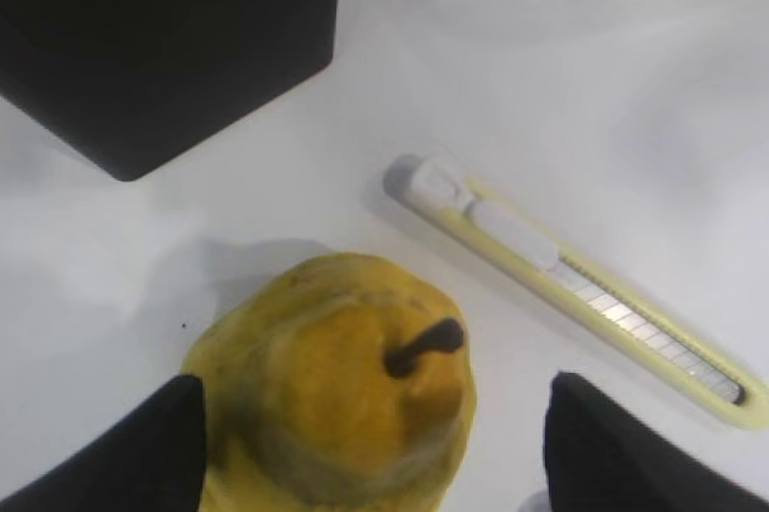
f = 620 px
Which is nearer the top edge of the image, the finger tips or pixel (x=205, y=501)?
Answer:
the finger tips
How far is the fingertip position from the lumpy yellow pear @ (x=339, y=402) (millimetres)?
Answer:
25 millimetres
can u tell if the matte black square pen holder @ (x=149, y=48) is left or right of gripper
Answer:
left
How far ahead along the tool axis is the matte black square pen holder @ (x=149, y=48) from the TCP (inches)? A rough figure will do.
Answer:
1 inch
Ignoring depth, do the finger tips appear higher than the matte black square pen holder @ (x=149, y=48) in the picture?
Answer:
no
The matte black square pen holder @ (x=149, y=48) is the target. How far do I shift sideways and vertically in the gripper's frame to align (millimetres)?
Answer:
left: 45 millimetres / up: 67 millimetres
